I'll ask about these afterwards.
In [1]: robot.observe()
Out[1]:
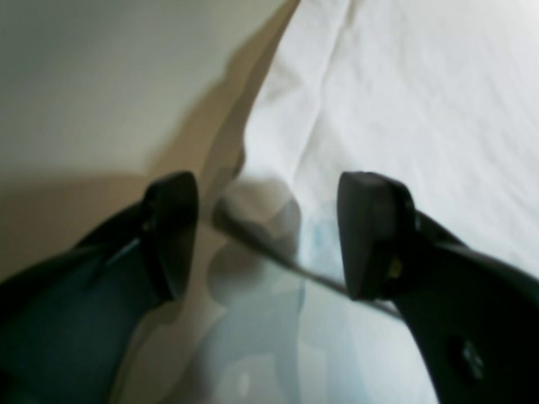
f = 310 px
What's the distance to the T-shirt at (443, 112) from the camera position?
Around 0.206 m.
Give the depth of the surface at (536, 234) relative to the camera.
Around 0.188 m.
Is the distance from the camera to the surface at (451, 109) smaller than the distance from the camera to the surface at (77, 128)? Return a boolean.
False
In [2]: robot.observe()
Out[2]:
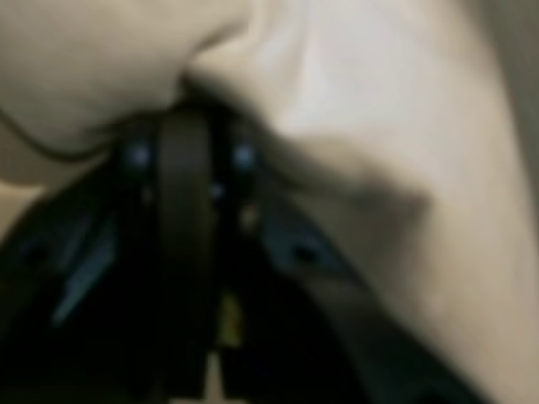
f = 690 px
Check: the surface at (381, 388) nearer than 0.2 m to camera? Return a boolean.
True
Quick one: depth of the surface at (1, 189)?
Around 0.099 m.
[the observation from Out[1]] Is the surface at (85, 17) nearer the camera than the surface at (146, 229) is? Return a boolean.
False
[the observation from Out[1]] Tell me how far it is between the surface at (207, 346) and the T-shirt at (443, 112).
Around 0.205 m.
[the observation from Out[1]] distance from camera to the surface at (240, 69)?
Around 0.165 m.
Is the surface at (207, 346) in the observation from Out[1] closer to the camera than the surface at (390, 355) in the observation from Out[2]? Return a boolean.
False
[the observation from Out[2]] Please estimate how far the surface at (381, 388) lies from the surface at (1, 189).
Around 0.062 m.
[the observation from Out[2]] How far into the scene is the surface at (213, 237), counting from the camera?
Around 0.101 m.
